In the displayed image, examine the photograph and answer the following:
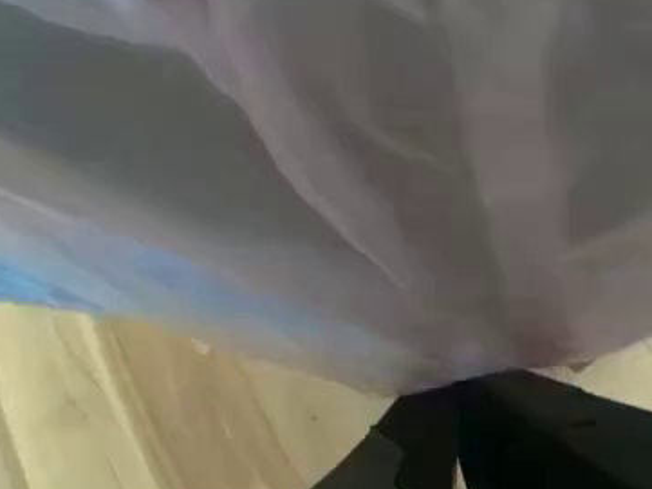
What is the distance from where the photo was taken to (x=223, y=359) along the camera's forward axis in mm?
271

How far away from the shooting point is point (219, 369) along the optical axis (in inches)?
10.63

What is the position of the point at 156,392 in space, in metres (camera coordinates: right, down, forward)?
(-0.076, 0.067, 0.271)

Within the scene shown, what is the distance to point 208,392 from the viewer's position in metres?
0.266

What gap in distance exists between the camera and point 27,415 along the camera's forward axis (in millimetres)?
277

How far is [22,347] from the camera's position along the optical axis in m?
0.293

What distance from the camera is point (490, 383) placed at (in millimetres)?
82

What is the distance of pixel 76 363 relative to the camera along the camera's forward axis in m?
0.284

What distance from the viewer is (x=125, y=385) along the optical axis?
0.275 metres

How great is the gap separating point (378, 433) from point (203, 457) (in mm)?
202

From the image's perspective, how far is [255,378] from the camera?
265 mm

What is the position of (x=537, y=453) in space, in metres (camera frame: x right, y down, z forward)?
(0.024, 0.024, 0.062)

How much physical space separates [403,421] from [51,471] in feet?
0.790

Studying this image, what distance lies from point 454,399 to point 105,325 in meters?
0.241

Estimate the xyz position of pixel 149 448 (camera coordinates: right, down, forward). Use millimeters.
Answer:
(-76, 89, 260)
